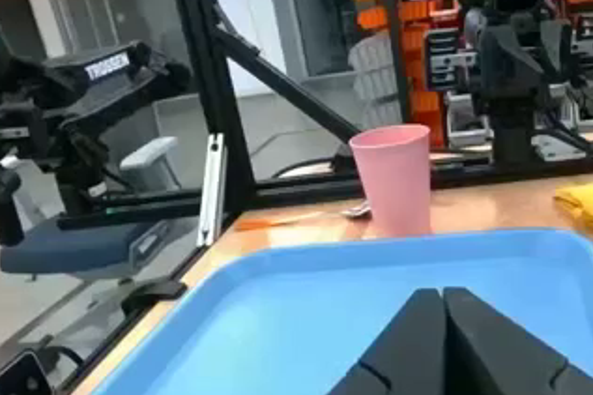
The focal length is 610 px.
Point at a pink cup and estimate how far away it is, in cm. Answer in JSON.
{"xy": [390, 148], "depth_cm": 57.5}
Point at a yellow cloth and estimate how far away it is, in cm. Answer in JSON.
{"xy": [590, 203], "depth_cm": 59.4}
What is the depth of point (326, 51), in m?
5.27
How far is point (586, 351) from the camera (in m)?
0.39
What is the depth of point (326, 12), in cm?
517.5
